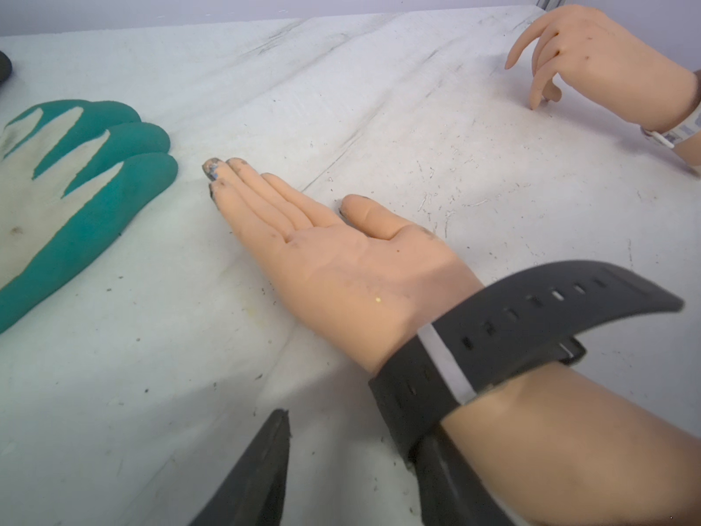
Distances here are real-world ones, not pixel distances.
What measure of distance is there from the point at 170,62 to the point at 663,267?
42.3cm

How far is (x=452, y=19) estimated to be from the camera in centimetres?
41.2

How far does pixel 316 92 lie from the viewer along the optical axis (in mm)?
268

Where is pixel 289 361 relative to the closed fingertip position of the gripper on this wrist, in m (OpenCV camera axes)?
(-0.030, -0.005, 0.045)

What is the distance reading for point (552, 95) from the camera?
0.292 meters

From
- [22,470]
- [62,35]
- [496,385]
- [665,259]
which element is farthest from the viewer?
[62,35]

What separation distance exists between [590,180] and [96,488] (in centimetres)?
35.5

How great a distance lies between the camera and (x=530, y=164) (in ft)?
0.813

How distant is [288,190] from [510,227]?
15.3 cm

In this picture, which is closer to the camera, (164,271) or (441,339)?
(441,339)

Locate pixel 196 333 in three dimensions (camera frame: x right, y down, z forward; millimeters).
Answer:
(-74, 32, 143)

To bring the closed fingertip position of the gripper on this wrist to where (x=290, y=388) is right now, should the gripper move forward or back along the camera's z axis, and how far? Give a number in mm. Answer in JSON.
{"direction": "forward", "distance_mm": 38}

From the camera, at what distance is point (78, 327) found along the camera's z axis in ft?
0.455

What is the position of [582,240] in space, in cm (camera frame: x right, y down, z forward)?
(16.4, -1.5, 20.6)

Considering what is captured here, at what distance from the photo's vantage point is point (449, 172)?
0.229 metres

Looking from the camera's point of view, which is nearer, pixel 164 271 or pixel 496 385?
pixel 496 385

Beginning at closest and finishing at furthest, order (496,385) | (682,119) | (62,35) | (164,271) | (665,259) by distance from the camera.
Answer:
(496,385) → (164,271) → (665,259) → (682,119) → (62,35)

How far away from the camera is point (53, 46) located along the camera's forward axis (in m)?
0.262

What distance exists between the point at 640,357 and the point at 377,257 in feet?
0.536

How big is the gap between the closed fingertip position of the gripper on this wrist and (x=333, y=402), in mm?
40

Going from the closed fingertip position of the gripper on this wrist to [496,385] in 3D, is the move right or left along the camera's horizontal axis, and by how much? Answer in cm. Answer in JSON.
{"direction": "right", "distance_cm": 3.7}

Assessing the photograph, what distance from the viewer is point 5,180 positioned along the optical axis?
0.151m

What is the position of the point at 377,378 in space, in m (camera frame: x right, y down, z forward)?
(0.009, 0.035, 0.097)

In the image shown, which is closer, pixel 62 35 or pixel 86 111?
pixel 86 111

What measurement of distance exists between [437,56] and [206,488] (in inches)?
16.30

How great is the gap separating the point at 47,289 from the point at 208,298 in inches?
2.82

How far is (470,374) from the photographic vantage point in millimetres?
80
